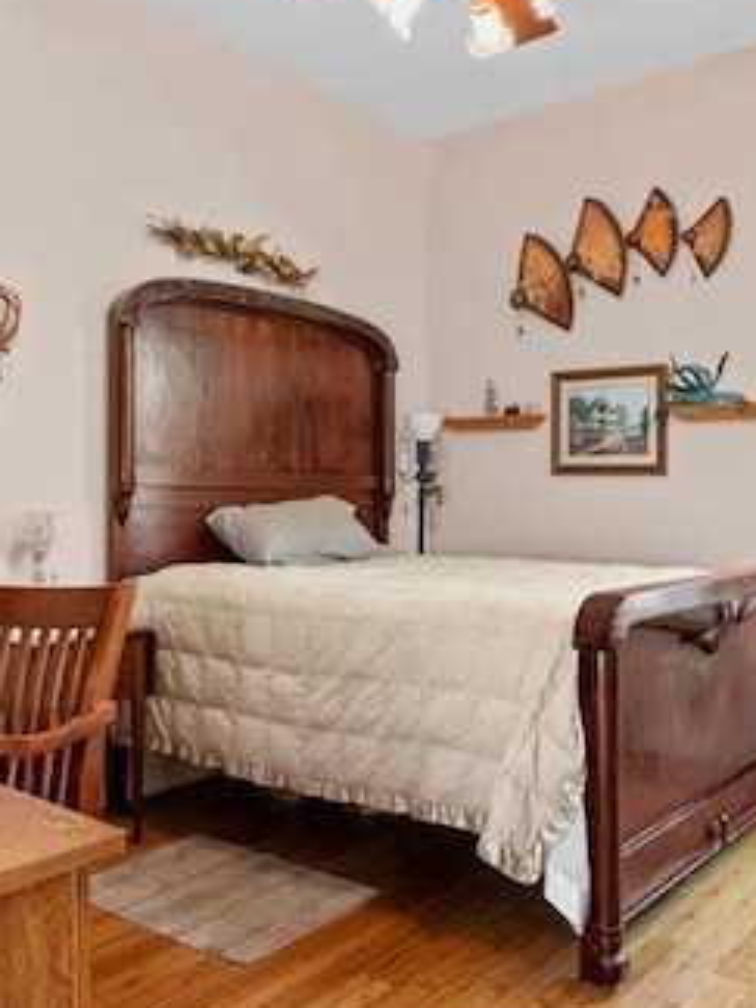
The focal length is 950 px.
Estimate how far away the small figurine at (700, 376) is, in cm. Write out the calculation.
Endpoints: (667, 394), (741, 394)
Actual size ≈ 31.4 cm
Size in the image = 741 - 667 = 74 px
Distance from the camera = focal length × actual size / size in the image = 950 × 31.4 / 74 = 403.1 cm
